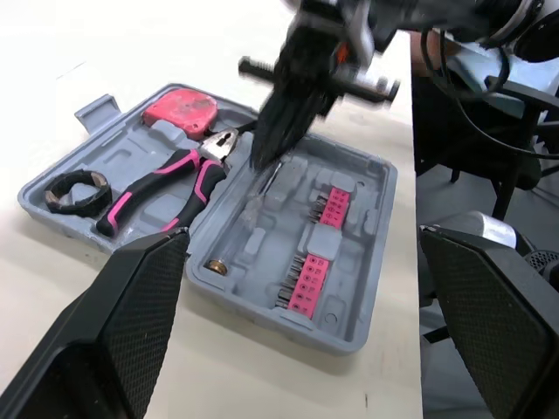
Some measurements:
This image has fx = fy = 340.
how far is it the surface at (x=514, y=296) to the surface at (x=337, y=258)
It comes to 18.0 centimetres.
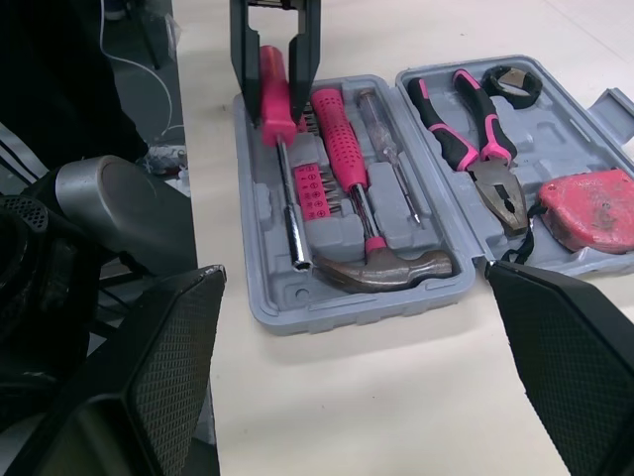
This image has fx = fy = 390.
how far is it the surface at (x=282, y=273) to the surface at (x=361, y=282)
It comes to 4.4 centimetres.
